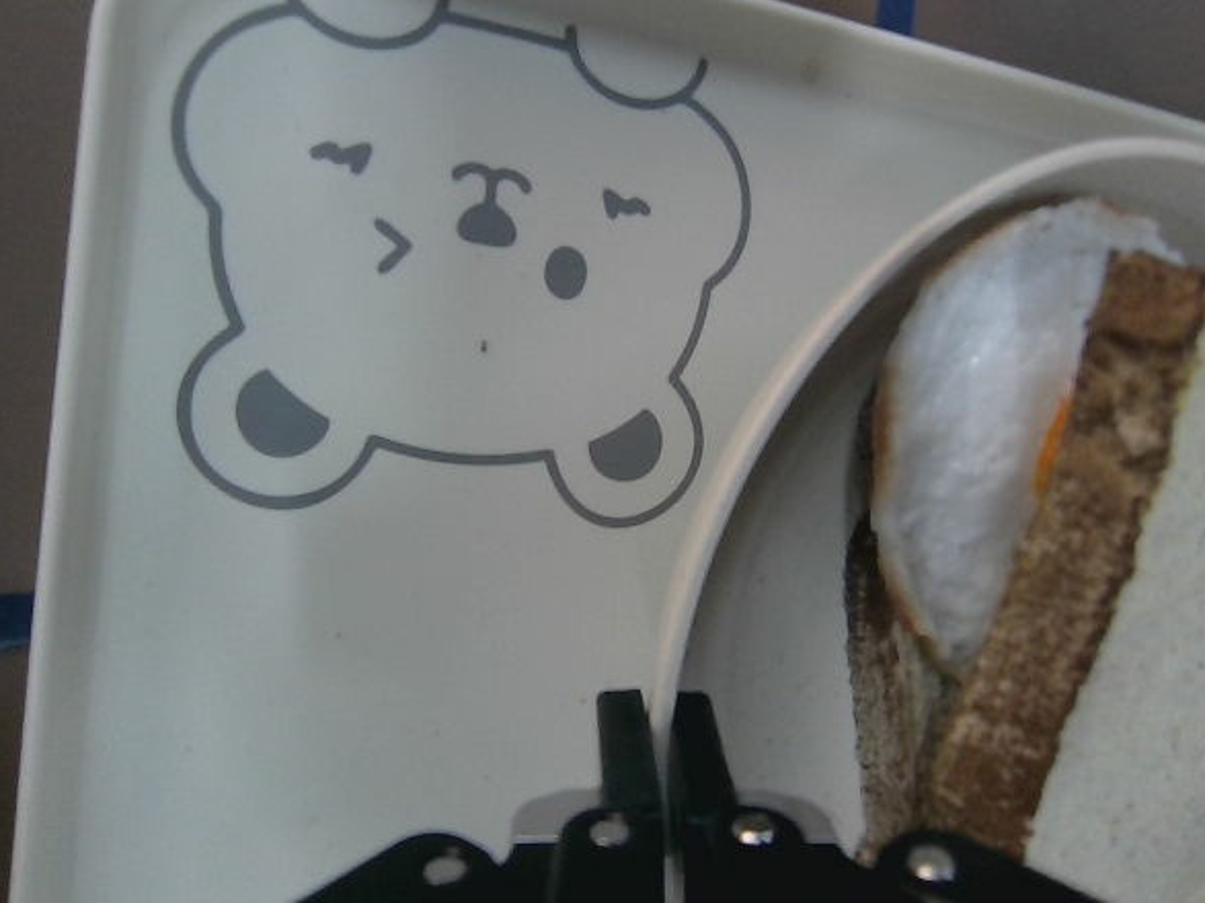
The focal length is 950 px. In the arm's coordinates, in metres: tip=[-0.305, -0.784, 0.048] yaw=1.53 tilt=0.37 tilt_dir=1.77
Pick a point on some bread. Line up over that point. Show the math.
Bread: at (1074, 750)
Spot straight below the gripper: (566, 682)
Gap right in the picture ≈ 0.067 m
Gap up in the picture ≈ -0.001 m
Picture right, in the arm's axes = (cos(yaw), sin(yaw)) = (cos(1.53), sin(1.53)) = (0.041, 0.999)
Picture up, in the arm's axes = (-sin(yaw), cos(yaw)) = (-0.999, 0.041)
Move = gap right × picture right + gap up × picture up = 0.067 × (0.041, 0.999) + (-0.001) × (-0.999, 0.041) = (0.004, 0.067) m
New position = tip + move = (-0.305, -0.784) + (0.004, 0.067) = (-0.301, -0.717) m
Length of the move = √(0.004² + 0.067²) = 0.067 m
Lined up before moving (within 0.02 m)? 0.067 ≥ 0.02, so no
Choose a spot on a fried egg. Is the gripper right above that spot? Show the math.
Fried egg: at (978, 368)
Spot straight below the gripper: (566, 682)
Gap right in the picture ≈ 0.046 m
Gap up in the picture ≈ 0.064 m
Picture right, in the arm's axes = (cos(yaw), sin(yaw)) = (cos(1.53), sin(1.53)) = (0.041, 0.999)
Picture up, in the arm's axes = (-sin(yaw), cos(yaw)) = (-0.999, 0.041)
Move = gap right × picture right + gap up × picture up = 0.046 × (0.041, 0.999) + 0.064 × (-0.999, 0.041) = (-0.062, 0.049) m
New position = tip + move = (-0.305, -0.784) + (-0.062, 0.049) = (-0.367, -0.735) m
Length of the move = √((-0.062)² + 0.049²) = 0.079 m
Lined up (within 0.02 m)? 0.079 ≥ 0.02, so no
